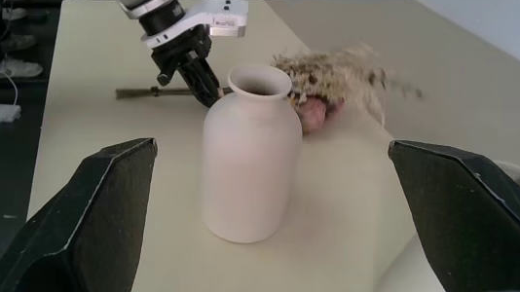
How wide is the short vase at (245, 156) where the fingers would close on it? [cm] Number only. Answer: 7.4
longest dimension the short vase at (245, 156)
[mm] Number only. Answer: 148
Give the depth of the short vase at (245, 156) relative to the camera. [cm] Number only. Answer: 27.5
